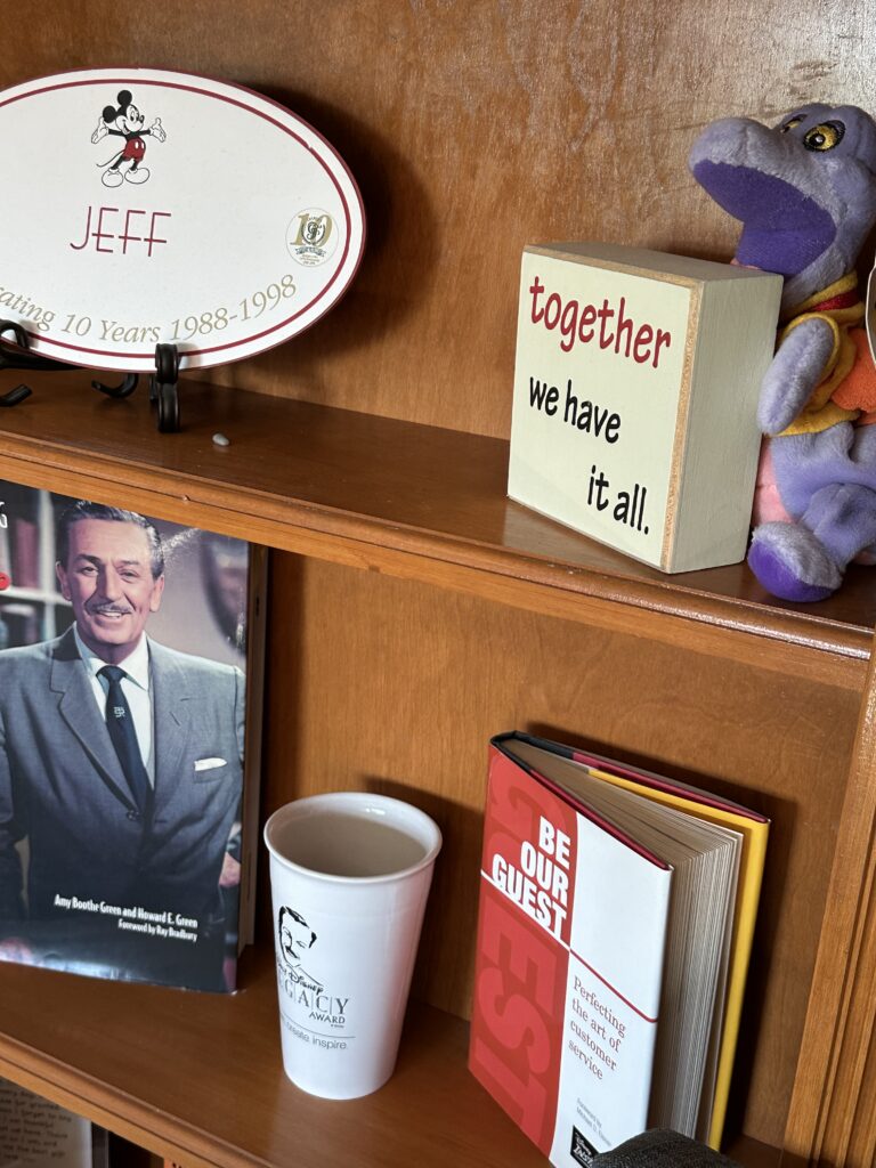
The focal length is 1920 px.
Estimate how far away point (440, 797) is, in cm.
106.2
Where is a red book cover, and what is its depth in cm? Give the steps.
Location: (565, 966)
Endpoints: (501, 741), (582, 1162)
Span in pixels = √((582 − 501)² + (1162 − 741)²) = 429 px
Real span ≈ 20.9 cm
Distance = focal length × real span / span in pixels = 1920 × 20.9 / 429 = 93.5 cm
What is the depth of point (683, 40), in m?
0.890
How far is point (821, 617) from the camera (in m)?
0.773
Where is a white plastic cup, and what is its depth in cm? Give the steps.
Location: (346, 933)
Endpoints: (334, 1097), (355, 791)
Span in pixels = √((355 − 334)² + (1097 − 791)²) = 307 px
Real span ≈ 15.9 cm
Distance = focal length × real span / span in pixels = 1920 × 15.9 / 307 = 99.4 cm
